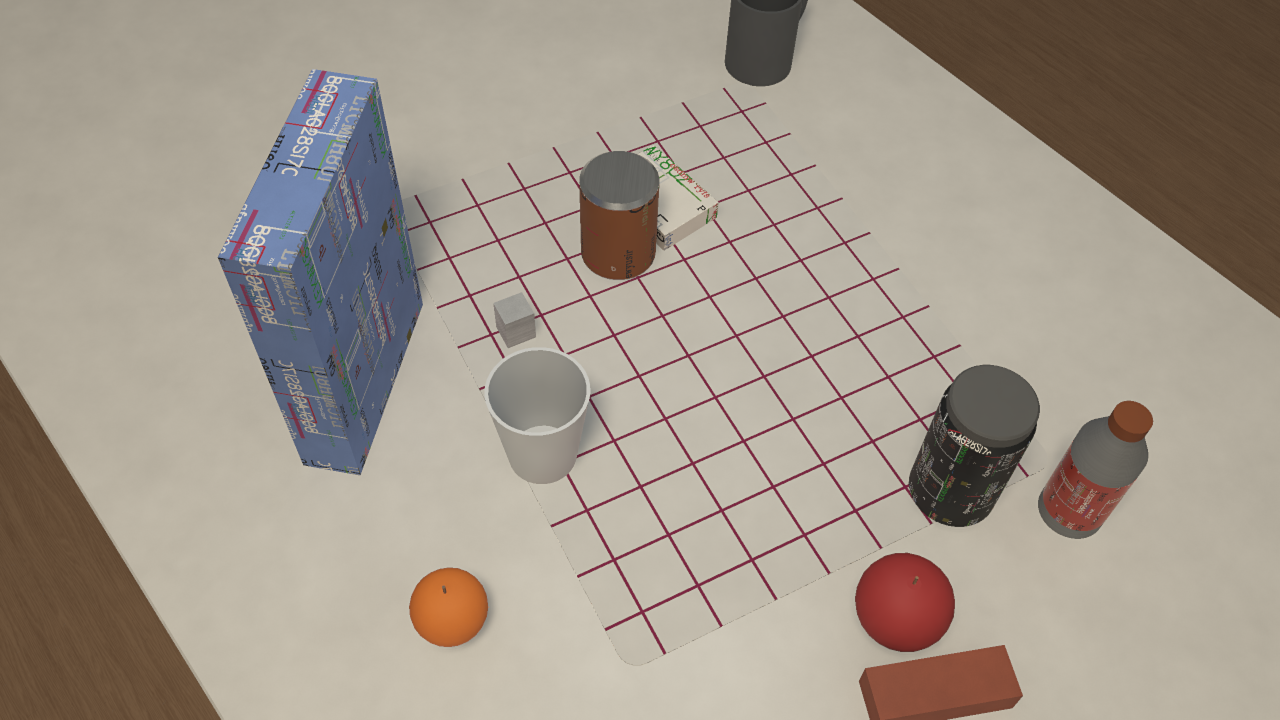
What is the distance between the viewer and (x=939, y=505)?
101.7cm

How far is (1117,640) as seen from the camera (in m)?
0.988

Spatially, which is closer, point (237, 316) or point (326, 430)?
point (326, 430)

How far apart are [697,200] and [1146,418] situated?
482 mm

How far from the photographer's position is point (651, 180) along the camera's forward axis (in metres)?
1.112

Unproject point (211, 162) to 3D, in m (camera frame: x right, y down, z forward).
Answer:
(-0.446, -0.206, 1.263)

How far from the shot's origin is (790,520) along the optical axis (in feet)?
3.415

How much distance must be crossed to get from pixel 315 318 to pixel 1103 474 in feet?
2.024

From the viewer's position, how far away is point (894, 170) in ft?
4.199

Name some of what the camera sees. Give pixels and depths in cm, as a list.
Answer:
- box (327,270): 89.1 cm
- jar (973,445): 93.7 cm

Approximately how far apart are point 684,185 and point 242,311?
1.648 feet

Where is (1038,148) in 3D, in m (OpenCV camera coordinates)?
(0.429, -0.227, 1.304)

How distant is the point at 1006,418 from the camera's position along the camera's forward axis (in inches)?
36.65

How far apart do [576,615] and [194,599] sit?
1.023 feet

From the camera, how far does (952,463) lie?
3.165 feet

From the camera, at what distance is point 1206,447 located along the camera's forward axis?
1.095m

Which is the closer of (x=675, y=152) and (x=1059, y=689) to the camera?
(x=1059, y=689)
